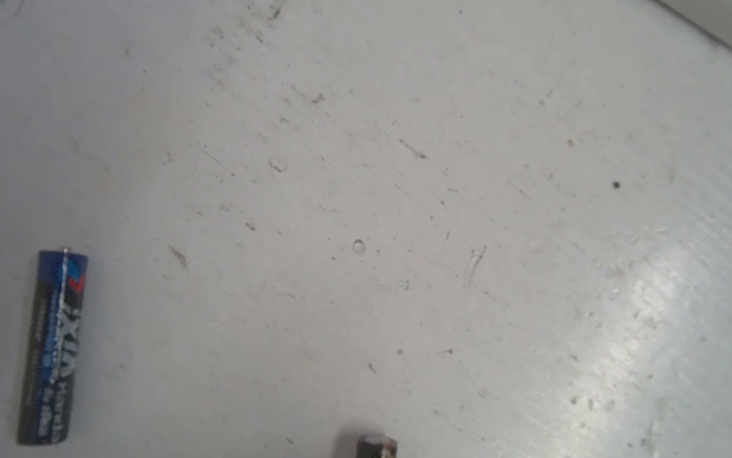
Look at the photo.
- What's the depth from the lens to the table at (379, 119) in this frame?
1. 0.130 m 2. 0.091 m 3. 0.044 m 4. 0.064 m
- 1
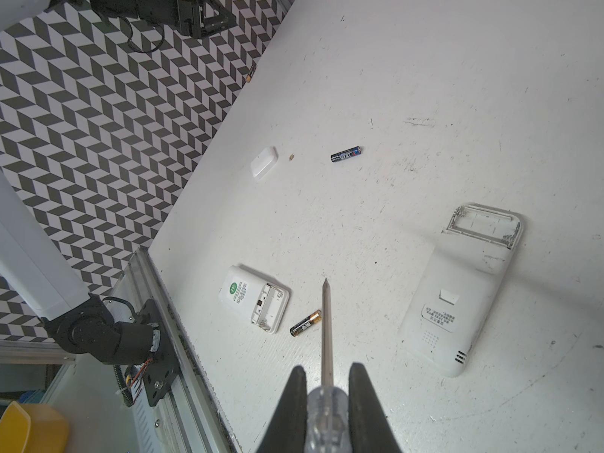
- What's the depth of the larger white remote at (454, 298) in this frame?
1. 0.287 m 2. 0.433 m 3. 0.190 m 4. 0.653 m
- 3
